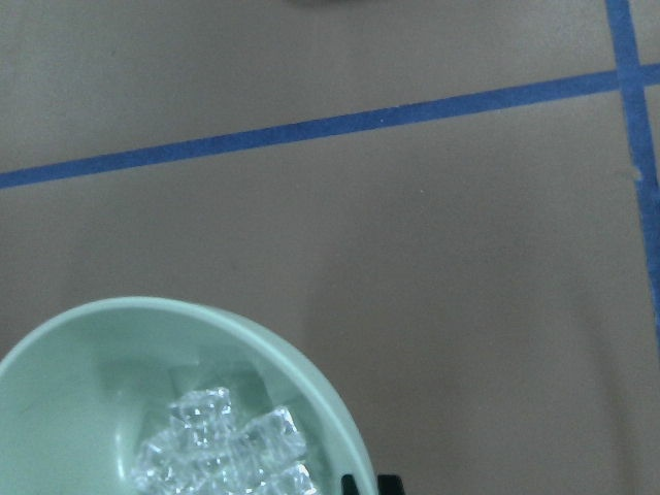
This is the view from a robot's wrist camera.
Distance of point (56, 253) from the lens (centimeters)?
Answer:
28.1 cm from the camera.
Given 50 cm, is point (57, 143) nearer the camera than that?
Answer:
Yes
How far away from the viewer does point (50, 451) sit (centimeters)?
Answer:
Point (50, 451) sits about 18.6 cm away.
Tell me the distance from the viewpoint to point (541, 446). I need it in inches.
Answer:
Close to 8.5 in.
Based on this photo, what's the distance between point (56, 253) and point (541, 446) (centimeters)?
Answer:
They're about 27.9 cm apart.
